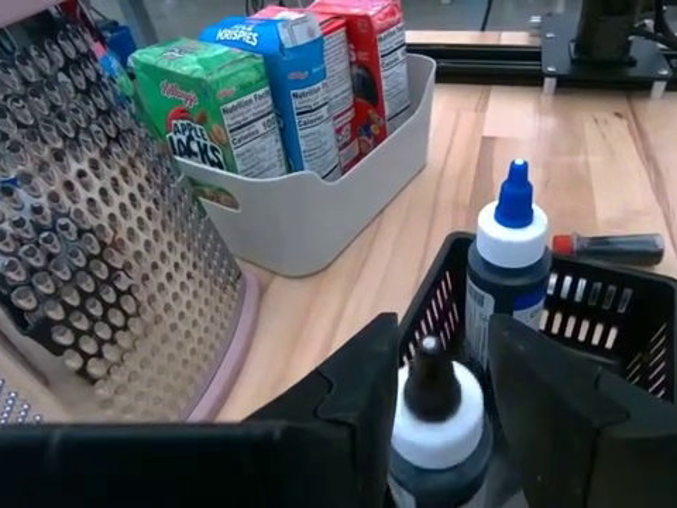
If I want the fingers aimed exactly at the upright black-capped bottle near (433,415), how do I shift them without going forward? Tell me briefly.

Correction is 0.2 centimeters left and 2.6 centimeters down.

